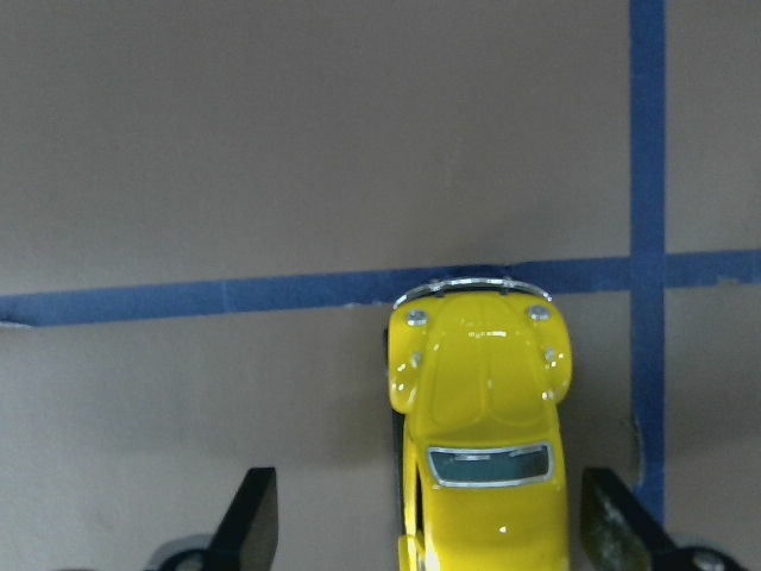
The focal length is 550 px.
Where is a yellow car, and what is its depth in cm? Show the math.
Location: (479, 345)
Endpoints: (403, 424), (558, 424)
Size in pixels = 558 − 403 = 155 px
Actual size ≈ 3.8 cm
Distance = focal length × actual size / size in pixels = 550 × 3.8 / 155 = 13.5 cm
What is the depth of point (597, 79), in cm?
15.3
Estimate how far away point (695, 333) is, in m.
0.16
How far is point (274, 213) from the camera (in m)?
0.16
